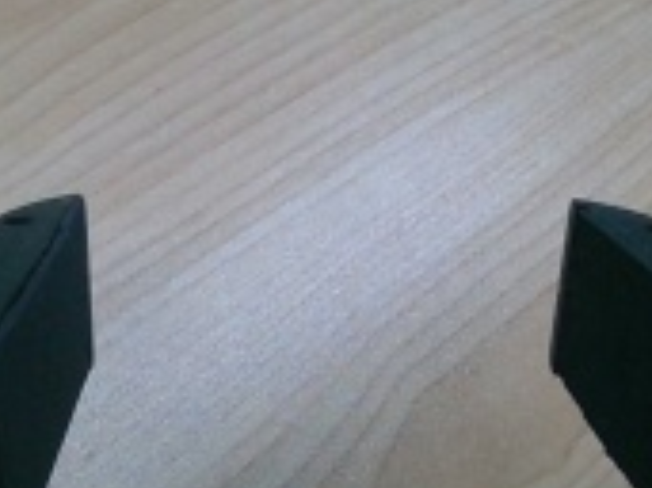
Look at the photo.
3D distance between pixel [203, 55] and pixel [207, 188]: 3.8 cm
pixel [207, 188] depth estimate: 16.2 cm
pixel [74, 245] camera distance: 9.0 cm
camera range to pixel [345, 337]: 14.7 cm
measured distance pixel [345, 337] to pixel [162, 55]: 8.0 cm
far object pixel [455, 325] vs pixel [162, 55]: pixel [162, 55]
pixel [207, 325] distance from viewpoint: 14.5 cm
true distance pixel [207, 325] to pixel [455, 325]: 4.4 cm
